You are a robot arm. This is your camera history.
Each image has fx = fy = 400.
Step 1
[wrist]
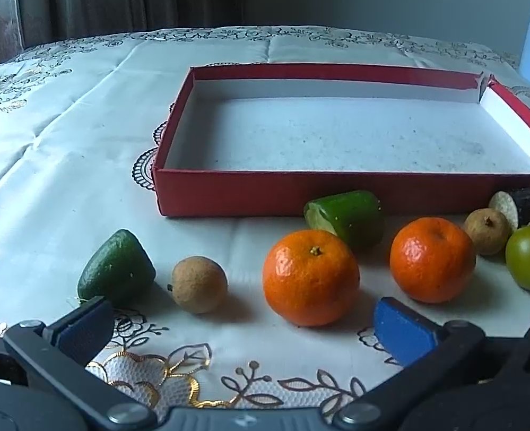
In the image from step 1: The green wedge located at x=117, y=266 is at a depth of 6.7 in.
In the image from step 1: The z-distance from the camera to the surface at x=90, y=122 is 13.3 in.
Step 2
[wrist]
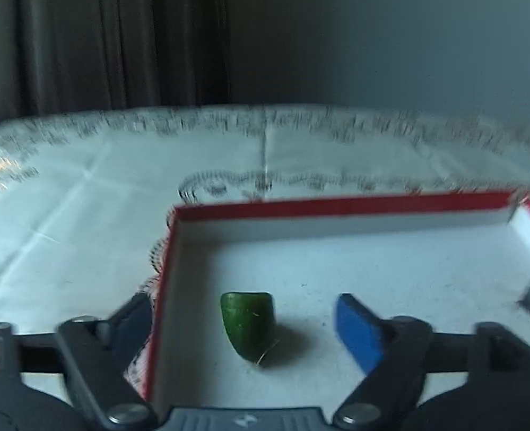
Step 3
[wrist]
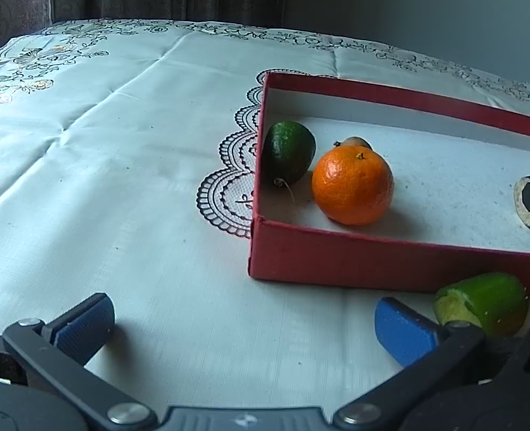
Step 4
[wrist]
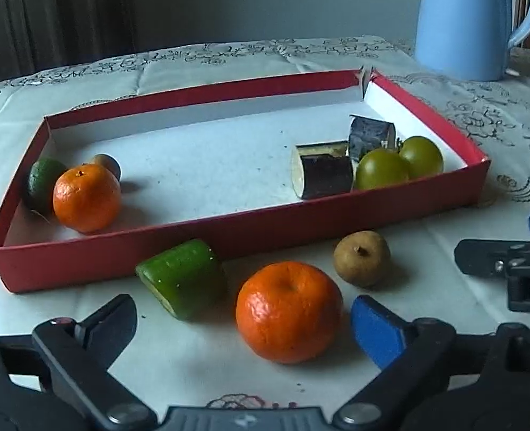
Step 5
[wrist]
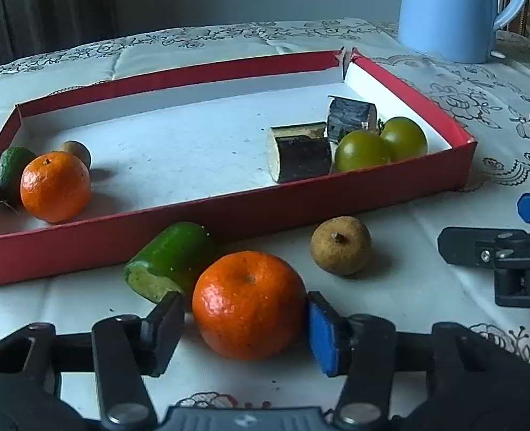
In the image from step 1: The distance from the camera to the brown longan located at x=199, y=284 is 6.6 in.
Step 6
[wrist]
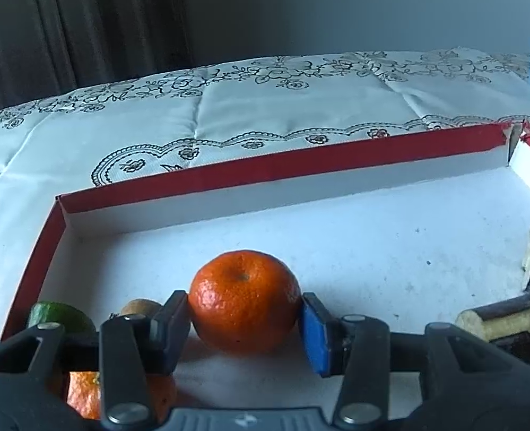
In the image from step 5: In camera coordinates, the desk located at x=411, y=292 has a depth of 7.0 in.
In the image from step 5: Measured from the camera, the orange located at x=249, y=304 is 5.0 in away.
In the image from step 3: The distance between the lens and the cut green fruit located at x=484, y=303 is 5.4 in.
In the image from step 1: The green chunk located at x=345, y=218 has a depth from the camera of 7.6 in.
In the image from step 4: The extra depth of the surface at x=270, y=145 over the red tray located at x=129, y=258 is 4.9 in.
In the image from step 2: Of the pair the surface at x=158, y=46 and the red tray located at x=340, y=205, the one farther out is the surface at x=158, y=46.
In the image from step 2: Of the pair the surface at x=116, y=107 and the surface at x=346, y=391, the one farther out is the surface at x=116, y=107.
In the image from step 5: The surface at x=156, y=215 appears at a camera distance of 6.8 in.
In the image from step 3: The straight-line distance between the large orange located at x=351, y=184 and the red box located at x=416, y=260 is 2.0 in.
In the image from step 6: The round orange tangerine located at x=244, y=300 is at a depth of 5.1 in.
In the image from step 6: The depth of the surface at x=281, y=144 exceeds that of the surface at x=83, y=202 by 3.7 in.
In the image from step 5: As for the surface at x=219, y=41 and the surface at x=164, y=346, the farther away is the surface at x=219, y=41.
